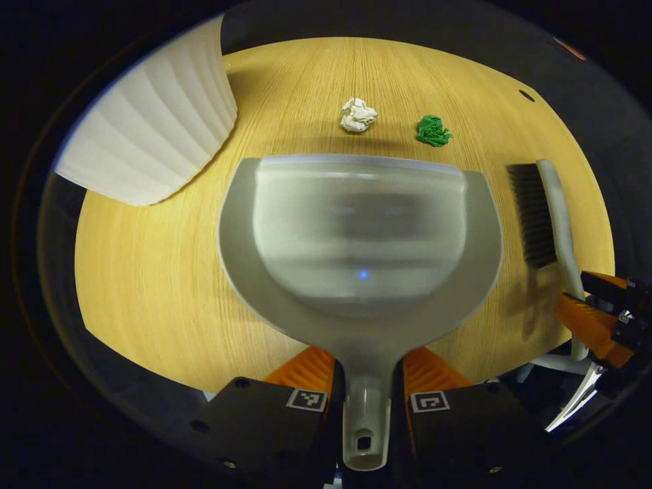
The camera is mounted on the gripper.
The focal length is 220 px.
When you look at this photo, can you tell me which of the two, pixel (261, 216) or pixel (331, 365), is positioned farther away from the camera that took it? Return JSON.
Answer: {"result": "pixel (261, 216)"}
For this image, determine the depth of pixel (463, 368). (Unit: cm) Return JSON.
Answer: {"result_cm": 13.0}
What is the depth value of the green ball at (434, 131), in cm? Return JSON.
Answer: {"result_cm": 13.9}
Say whether the grey dustpan at (359, 231) is located less than 17 centimeters from the camera that shot this. Return JSON.
Answer: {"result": true}
